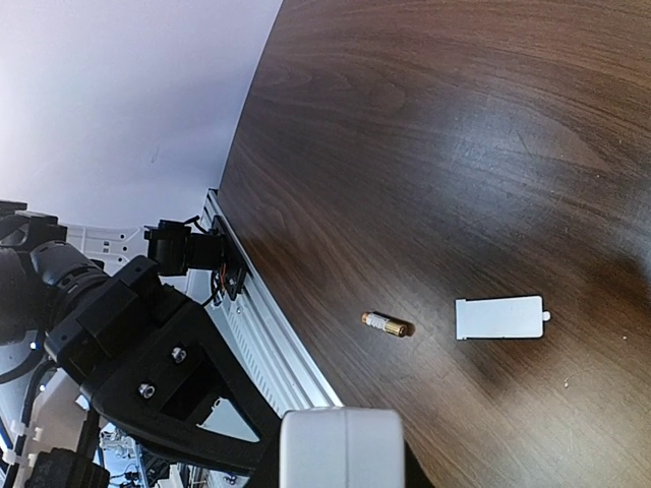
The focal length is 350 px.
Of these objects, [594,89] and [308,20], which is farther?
[308,20]

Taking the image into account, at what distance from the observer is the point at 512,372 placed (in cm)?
18.0

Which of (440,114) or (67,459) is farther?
(440,114)

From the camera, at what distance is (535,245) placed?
0.179m

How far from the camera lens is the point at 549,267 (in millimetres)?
170

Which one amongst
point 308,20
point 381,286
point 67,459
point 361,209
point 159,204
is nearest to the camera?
point 67,459

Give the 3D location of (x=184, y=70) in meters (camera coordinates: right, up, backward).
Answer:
(-0.286, 0.336, -0.579)

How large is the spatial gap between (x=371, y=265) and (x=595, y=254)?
18.1cm

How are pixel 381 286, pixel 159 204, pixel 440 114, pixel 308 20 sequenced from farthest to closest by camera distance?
pixel 159 204
pixel 308 20
pixel 381 286
pixel 440 114

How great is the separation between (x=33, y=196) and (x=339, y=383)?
70.8 cm

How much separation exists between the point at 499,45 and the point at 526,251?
0.150 m

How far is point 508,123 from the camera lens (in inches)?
7.77

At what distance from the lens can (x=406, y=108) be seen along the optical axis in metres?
0.276

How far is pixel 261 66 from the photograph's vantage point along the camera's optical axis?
575mm

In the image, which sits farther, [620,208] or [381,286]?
[381,286]

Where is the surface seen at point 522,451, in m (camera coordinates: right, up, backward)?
(0.117, -0.128, -0.161)

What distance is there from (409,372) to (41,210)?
0.760 metres

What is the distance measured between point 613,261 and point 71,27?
80.7 centimetres

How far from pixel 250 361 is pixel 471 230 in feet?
1.218

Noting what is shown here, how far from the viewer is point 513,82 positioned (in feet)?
0.637

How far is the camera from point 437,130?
24.7 cm

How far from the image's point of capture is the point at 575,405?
0.468ft

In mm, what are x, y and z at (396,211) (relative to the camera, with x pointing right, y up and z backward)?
(53, 24, -276)
